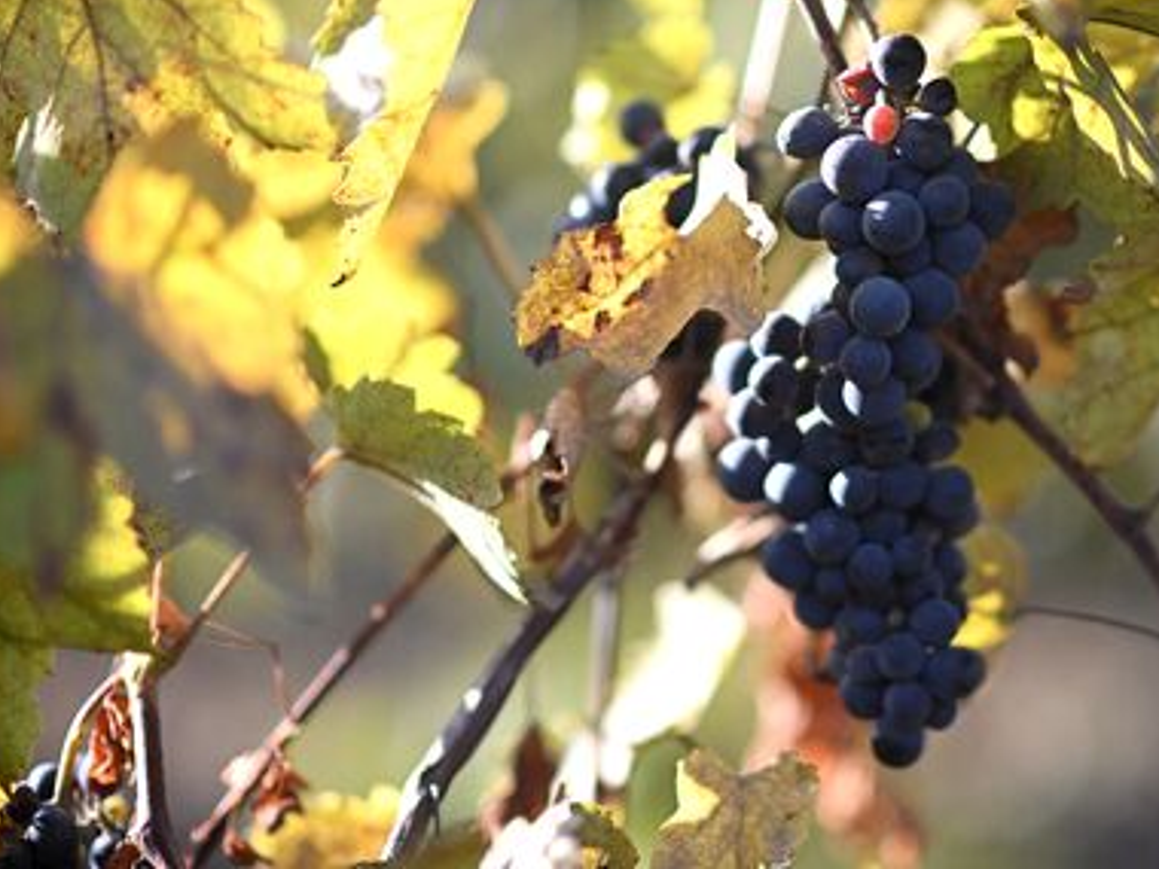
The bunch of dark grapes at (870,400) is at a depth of 80.5 cm.
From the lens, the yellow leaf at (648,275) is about 79.2 cm away.
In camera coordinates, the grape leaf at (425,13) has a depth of 78.1 cm.
